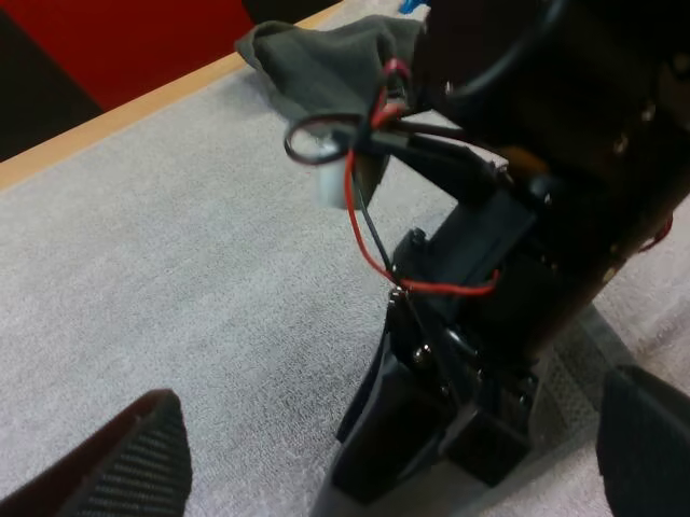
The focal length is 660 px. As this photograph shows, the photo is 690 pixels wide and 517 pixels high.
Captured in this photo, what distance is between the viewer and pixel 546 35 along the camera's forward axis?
6.68 inches

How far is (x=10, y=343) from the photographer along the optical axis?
48.6 centimetres

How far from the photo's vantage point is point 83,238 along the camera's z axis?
0.56 meters

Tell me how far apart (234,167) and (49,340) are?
0.745 ft

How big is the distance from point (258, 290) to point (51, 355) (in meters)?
0.15

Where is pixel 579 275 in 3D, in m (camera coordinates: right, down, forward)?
(0.073, 0.002, 0.220)

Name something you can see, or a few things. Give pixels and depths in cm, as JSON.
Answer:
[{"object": "crumpled towel", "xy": [325, 65], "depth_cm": 66.8}]

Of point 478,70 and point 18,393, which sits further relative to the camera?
point 18,393

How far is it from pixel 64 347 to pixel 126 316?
4.8 centimetres

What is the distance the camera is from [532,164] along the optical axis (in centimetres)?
20.2

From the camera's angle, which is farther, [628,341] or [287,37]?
[287,37]

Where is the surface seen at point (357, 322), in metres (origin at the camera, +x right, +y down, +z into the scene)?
(-0.002, 0.040, 0.497)

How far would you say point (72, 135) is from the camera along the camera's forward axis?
0.65m

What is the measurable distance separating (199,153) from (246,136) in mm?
49

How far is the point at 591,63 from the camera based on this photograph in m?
0.17

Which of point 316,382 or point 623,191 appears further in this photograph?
point 316,382

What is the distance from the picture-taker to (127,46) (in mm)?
968

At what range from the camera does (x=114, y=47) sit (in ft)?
3.14
